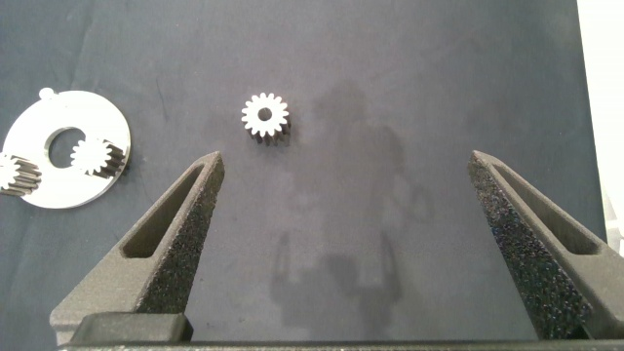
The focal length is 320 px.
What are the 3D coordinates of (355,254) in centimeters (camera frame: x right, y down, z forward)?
(4.2, 8.4, 33.7)

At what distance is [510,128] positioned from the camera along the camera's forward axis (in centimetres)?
36.6

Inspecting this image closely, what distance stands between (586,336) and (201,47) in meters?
0.431

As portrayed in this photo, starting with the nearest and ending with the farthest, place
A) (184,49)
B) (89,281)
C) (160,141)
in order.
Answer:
(89,281) < (160,141) < (184,49)

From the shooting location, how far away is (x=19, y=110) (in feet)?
1.240

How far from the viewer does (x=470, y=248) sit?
13.27 inches

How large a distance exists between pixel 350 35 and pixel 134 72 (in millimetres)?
272

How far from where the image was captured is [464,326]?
320mm

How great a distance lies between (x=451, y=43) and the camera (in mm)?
391

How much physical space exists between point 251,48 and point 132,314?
38.1cm

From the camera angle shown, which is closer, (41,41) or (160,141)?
(160,141)

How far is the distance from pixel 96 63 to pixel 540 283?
484 millimetres

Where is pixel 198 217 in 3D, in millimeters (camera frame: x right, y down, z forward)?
(-37, 13, 100)

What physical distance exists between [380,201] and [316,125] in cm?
11.4

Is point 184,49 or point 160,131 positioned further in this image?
point 184,49

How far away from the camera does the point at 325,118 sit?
0.371 m

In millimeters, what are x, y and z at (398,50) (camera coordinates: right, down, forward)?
(101, -156, 390)

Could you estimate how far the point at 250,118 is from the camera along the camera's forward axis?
340 mm

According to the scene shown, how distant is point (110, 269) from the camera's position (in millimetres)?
73

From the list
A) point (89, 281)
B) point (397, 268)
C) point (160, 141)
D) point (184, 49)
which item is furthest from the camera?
point (184, 49)

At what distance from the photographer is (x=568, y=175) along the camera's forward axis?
352 mm

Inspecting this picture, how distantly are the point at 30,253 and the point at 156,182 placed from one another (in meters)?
0.151

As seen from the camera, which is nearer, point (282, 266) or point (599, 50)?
point (282, 266)
